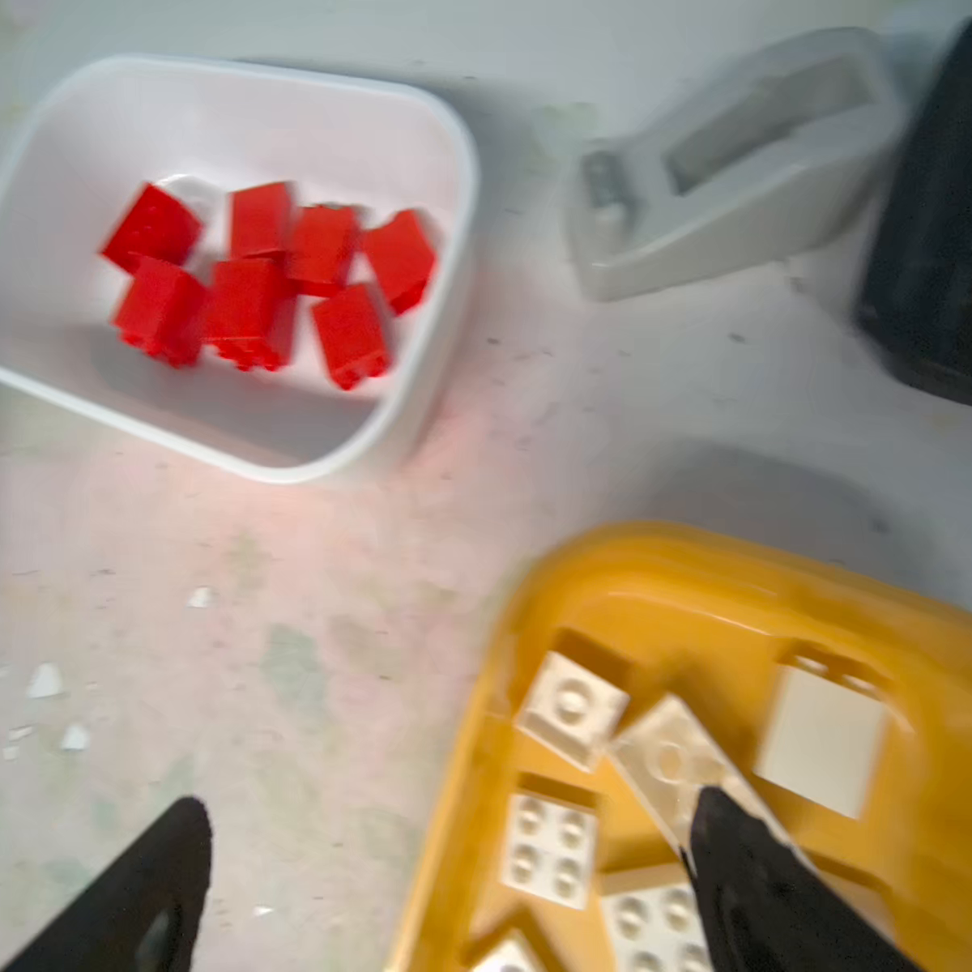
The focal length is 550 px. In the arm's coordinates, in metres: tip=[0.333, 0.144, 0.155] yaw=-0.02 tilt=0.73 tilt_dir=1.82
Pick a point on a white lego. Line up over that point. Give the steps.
White lego: at (569, 714)
Going straight down, the gripper lands at: (510, 721)
Offset right in the picture ≈ 0.023 m
Offset up in the picture ≈ 0.002 m
Picture right, in the arm's axes = (cos(yaw), sin(yaw)) = (cos(-0.02), sin(-0.02)) = (1.000, -0.020)
Picture up, in the arm's axes = (-sin(yaw), cos(yaw)) = (0.020, 1.000)
Move = offset right × picture right + offset up × picture up = 0.023 × (1.000, -0.020) + 0.002 × (0.020, 1.000) = (0.023, 0.002) m
Target = tip + move = (0.333, 0.144) + (0.023, 0.002) = (0.356, 0.146) m
Distance to move = √(0.023² + 0.002²) = 0.023 m
Lined up to begin with (within 0.02 m)? 0.023 ≥ 0.02, so no
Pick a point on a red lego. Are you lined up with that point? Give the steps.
Red lego: at (159, 228)
Going straight down, the gripper lands at: (510, 721)
Offset right in the picture ≈ -0.182 m
Offset up in the picture ≈ 0.236 m
Picture right, in the arm's axes = (cos(yaw), sin(yaw)) = (cos(-0.02), sin(-0.02)) = (1.000, -0.020)
Picture up, in the arm's axes = (-sin(yaw), cos(yaw)) = (0.020, 1.000)
Move = offset right × picture right + offset up × picture up = -0.182 × (1.000, -0.020) + 0.236 × (0.020, 1.000) = (-0.177, 0.240) m
Target = tip + move = (0.333, 0.144) + (-0.177, 0.240) = (0.156, 0.384) m
Distance to move = √((-0.177)² + 0.240²) = 0.298 m
Lined up (within 0.02 m)? 0.298 ≥ 0.02, so no
